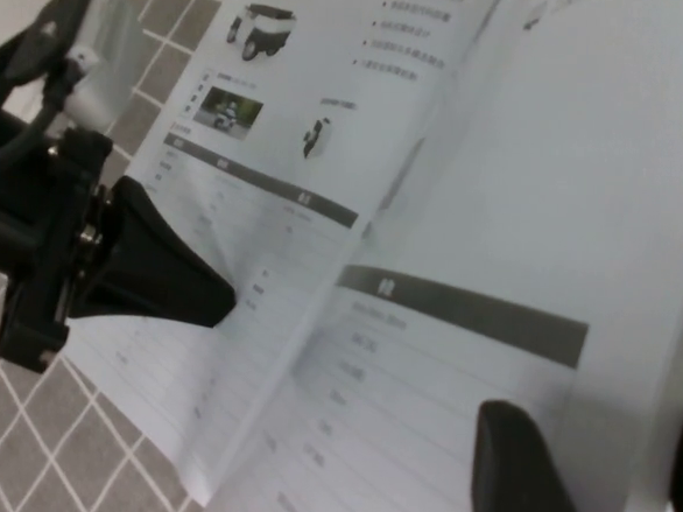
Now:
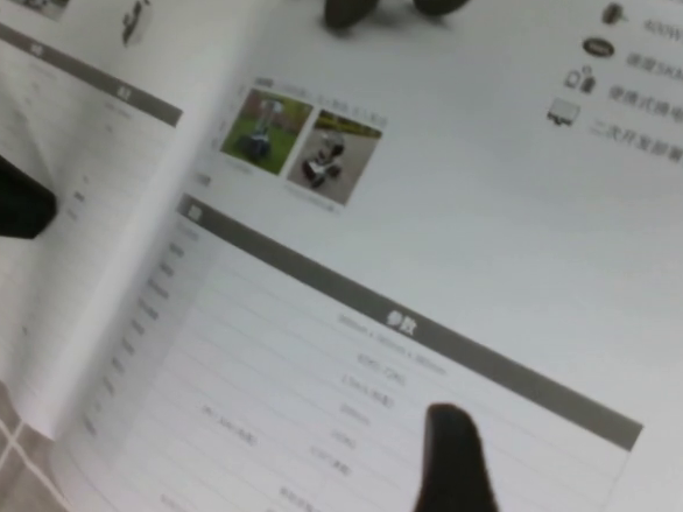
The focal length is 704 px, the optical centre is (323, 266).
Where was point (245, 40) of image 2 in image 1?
[418, 152]
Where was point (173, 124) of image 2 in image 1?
[348, 225]
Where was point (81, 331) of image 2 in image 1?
[251, 414]
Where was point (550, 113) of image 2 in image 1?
out of view
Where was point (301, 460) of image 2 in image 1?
out of view
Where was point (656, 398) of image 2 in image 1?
out of view
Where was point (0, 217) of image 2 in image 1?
[188, 305]
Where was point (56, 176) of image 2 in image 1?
[236, 272]
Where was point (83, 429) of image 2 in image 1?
[251, 509]
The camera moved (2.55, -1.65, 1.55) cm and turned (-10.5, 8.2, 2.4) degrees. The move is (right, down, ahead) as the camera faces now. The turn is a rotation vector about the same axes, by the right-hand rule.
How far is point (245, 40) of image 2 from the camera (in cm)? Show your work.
Same point in image 1: (418, 152)
Lens distortion: small
Corrected for the turn = (418, 152) rotated by (10.5, -8.2, -2.4) degrees = (311, 13)
Disparity in x = 311 − 245 = 66 px
Pixels from centre = 311 − 323 = -12 px
Depth = (focal length × move right − pixels from centre × move ahead) / disparity = (704 × 2.55 − (-12) × 1.55) / 66 = (1795.2 − (-18.6)) / 66 = 1813.8 / 66 = 27.5 cm
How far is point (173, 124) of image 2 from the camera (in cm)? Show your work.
Same point in image 1: (348, 225)
Lens distortion: small
Corrected for the turn = (348, 225) rotated by (10.5, -8.2, -2.4) degrees = (241, 93)
Disparity in x = 241 − 173 = 68 px
Pixels from centre = 241 − 323 = -82 px
Depth = (focal length × move right − pixels from centre × move ahead) / disparity = (704 × 2.55 − (-82) × 1.55) / 68 = (1795.2 − (-127.1)) / 68 = 1922.3 / 68 = 28.3 cm
